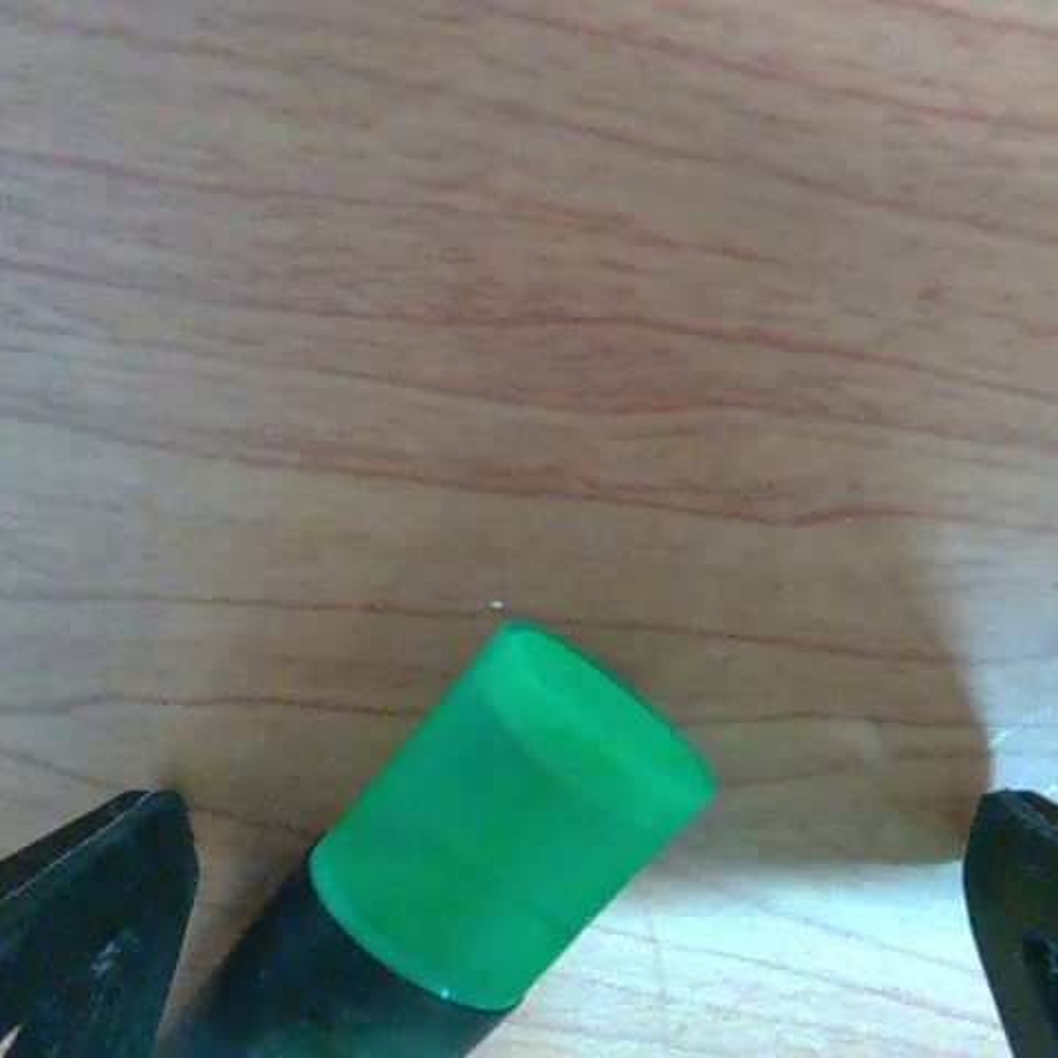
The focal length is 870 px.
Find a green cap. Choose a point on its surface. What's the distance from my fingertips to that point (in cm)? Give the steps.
Where the fingertips would meet: at (580, 844), depth ≈ 9.5 cm
Green cap: at (541, 783), depth ≈ 7.7 cm
Ahead = object depth - fingertip depth = 7.7 - 9.5 = -1.8 cm
Right of the fingertips ≈ -0.4 cm
Down from the fingertips ≈ -1.2 cm
Straight-line distance = √(ahead² + right² + down²) = √((-1.8)² + (-0.4)² + (-1.2)²) = 2.2 cm
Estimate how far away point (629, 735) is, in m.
0.079
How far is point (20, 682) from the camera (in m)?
0.091
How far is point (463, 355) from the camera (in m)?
0.083
